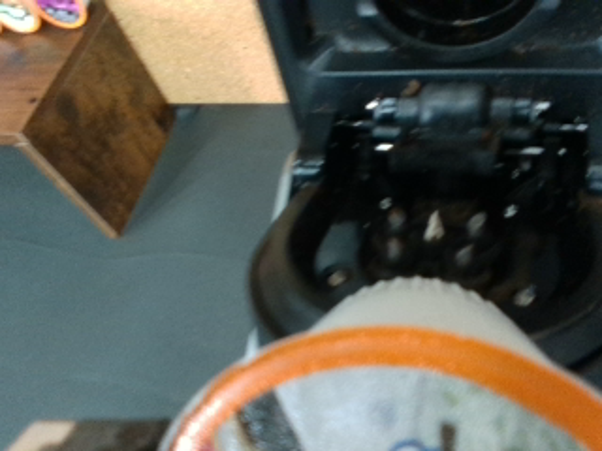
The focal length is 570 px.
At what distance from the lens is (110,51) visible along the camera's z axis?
568 millimetres

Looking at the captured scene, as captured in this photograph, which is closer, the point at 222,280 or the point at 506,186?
the point at 506,186

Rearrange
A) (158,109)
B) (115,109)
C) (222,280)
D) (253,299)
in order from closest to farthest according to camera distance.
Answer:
(253,299)
(222,280)
(115,109)
(158,109)

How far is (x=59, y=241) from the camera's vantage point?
0.587 m

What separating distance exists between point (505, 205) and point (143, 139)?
509mm

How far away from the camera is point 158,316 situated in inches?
19.97

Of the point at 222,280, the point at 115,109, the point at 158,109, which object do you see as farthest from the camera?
the point at 158,109

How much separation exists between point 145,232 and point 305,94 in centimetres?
40.5

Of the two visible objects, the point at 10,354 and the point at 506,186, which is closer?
the point at 506,186

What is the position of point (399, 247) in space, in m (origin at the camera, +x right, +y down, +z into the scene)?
(0.025, 0.006, 0.162)

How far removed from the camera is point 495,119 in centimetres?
18.9

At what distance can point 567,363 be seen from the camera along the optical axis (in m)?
0.126

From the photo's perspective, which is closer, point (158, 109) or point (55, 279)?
point (55, 279)

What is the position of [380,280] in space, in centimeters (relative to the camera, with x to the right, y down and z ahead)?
(1.9, 1.6, 15.9)

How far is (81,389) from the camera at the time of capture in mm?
483

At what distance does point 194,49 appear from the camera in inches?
23.07

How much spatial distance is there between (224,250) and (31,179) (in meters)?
0.271

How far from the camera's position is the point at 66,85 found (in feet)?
1.700

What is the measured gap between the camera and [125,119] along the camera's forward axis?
594mm

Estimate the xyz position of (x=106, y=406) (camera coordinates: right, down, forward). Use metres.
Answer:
(-0.165, 0.148, 0.468)

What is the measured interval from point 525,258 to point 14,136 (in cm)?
44.4

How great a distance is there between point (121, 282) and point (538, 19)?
0.463m

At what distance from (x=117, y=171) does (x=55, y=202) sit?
3.46 inches
